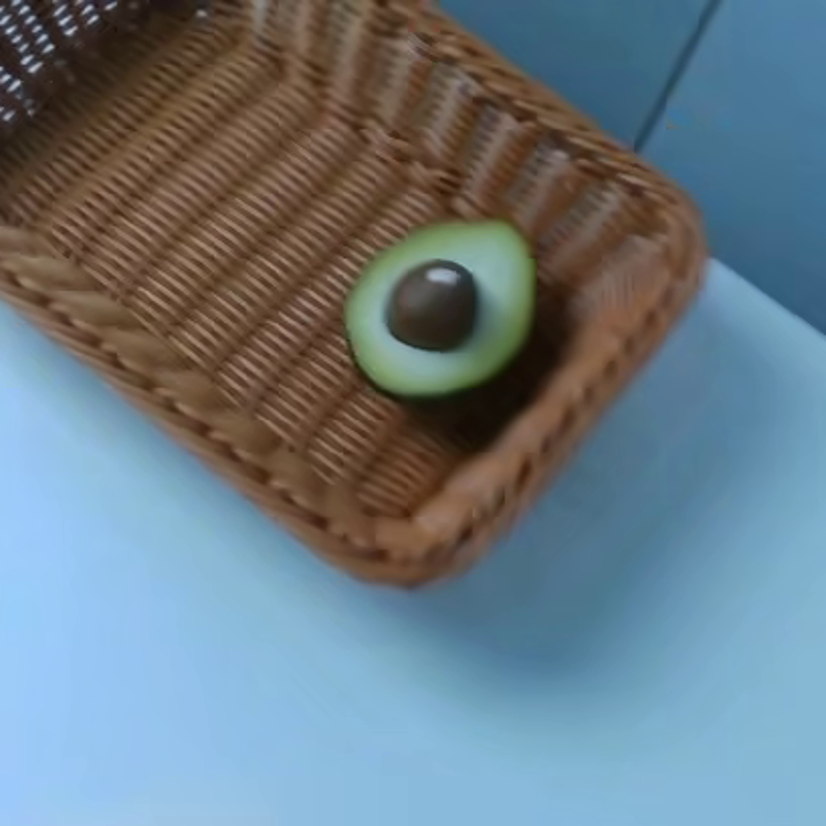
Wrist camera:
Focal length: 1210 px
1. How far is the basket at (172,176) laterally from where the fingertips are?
99 millimeters left
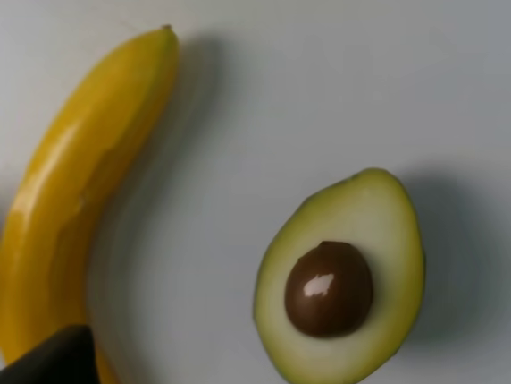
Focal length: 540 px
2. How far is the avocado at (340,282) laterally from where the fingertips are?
17 millimeters right
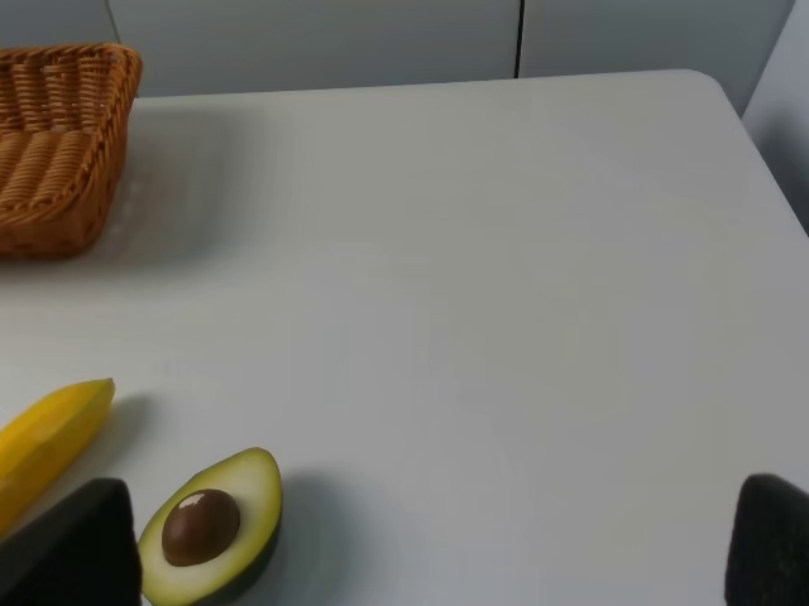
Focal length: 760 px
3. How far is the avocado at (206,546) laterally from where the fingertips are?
92 millimeters left
